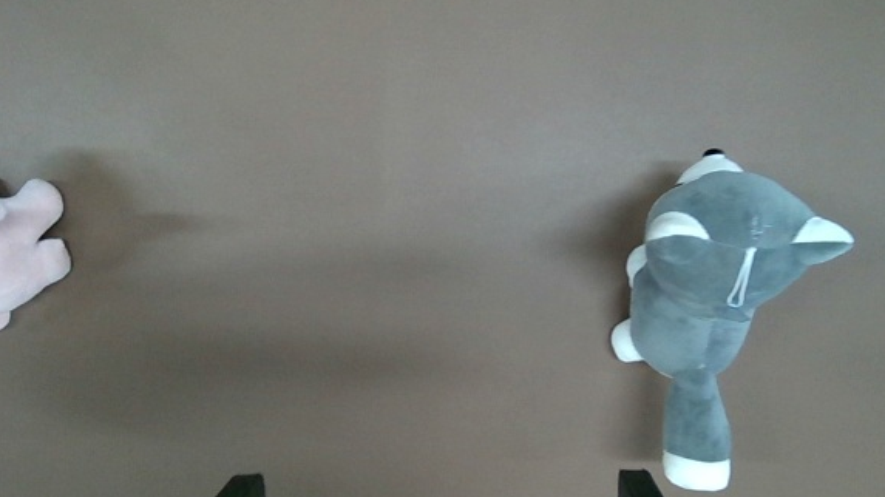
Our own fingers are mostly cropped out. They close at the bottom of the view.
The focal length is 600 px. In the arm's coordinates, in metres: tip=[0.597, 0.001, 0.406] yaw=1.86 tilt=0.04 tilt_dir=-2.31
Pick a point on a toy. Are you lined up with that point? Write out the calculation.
Toy: pixel (731, 236)
Going straight down, the gripper lands at: (475, 290)
Error right in the picture ~ 0.180 m
Error up in the picture ~ 0.055 m
Picture right, in the arm's axes = (cos(yaw), sin(yaw)) = (cos(1.86), sin(1.86)) = (-0.285, 0.958)
Picture up, in the arm's axes = (-sin(yaw), cos(yaw)) = (-0.958, -0.285)
Move = error right * picture right + error up * picture up = 0.180 * (-0.285, 0.958) + 0.055 * (-0.958, -0.285) = (-0.104, 0.157) m
New position = tip + move = (0.597, 0.001) + (-0.104, 0.157) = (0.493, 0.158) m
Distance to move = sqrt((-0.104)**2 + 0.157**2) = 0.188 m
Lined up (within 0.02 m)? 0.188 >= 0.02, so no
